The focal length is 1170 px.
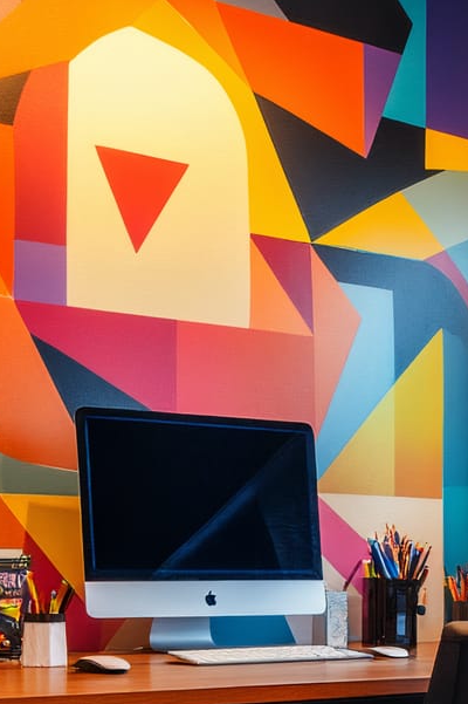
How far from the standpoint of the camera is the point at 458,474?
3.23 meters

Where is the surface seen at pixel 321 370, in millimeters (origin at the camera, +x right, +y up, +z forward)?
(223, -51, 3023)

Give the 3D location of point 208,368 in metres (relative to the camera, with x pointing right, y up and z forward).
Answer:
(-0.06, -0.04, 2.85)

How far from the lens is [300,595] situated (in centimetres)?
249

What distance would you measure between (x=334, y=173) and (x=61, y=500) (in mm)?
1152

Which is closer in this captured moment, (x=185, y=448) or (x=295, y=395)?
(x=185, y=448)

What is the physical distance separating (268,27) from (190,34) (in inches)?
9.4

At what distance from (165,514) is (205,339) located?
60 cm

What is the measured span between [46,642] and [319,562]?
0.70 metres

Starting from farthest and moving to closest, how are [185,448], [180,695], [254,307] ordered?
[254,307], [185,448], [180,695]

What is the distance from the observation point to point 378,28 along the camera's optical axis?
3.29 m

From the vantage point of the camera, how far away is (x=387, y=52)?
330cm

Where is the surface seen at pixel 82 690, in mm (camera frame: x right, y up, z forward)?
(-226, -499, 1686)

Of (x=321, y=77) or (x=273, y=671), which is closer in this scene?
(x=273, y=671)

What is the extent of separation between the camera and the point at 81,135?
9.05 feet

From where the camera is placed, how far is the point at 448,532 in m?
3.18

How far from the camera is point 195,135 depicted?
115 inches

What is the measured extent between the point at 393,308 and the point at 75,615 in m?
1.22

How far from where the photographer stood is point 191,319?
2.84m

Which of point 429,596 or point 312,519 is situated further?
point 429,596

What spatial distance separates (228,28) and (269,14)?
0.14 meters

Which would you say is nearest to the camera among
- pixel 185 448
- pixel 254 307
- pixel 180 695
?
pixel 180 695

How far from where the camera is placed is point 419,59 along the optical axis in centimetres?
336
